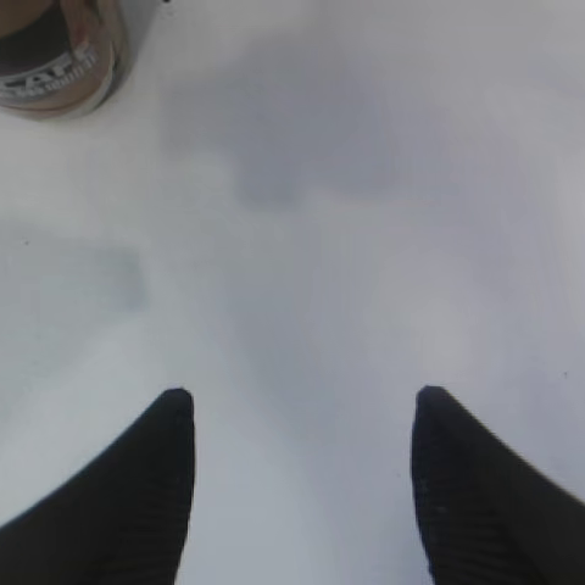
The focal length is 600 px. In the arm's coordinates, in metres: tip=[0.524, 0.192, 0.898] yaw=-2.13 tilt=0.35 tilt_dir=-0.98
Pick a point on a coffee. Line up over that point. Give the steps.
Coffee: at (27, 50)
Where the gripper would land: (255, 338)
Gap right in the image ≈ -0.063 m
Gap up in the image ≈ 0.084 m
Image right, in the arm's axes = (cos(yaw), sin(yaw)) = (cos(-2.13), sin(-2.13)) = (-0.531, -0.848)
Image up, in the arm's axes = (-sin(yaw), cos(yaw)) = (0.848, -0.531)
Move = gap right × image right + gap up × image up = -0.063 × (-0.531, -0.848) + 0.084 × (0.848, -0.531) = (0.105, 0.009) m
Target = tip + move = (0.524, 0.192) + (0.105, 0.009) = (0.629, 0.201) m
Distance to move = √(0.105² + 0.009²) = 0.105 m
Already lined up (within 0.02 m)? 0.105 ≥ 0.02, so no
